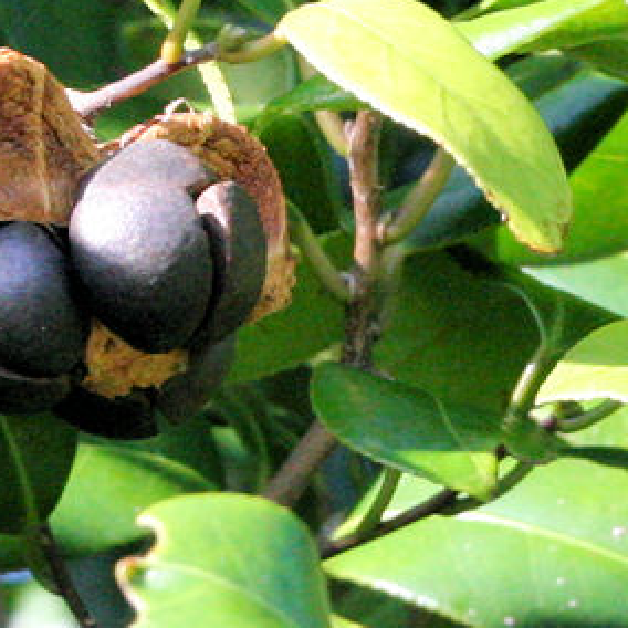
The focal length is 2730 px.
What distance is the glossy black seed at (142, 262) from the camera at in m? Number only.
0.257
Depth to the camellia seed pod, please. I need it in m. Number only.
0.268
what is distance between the glossy black seed at (142, 262) and the brown dried husk at (38, 182)
I need it in m. Number only.
0.016
Find the real distance, not the image one, between the sunlit leaf at (441, 98) and the camellia seed pod at (43, 191). I need it in m. Number only.
0.041
the depth at the brown dried husk in m? Number only.
0.267
Tell me the distance between the camera and the sunlit leaf at (441, 98). I need it in m. Number only.
0.252
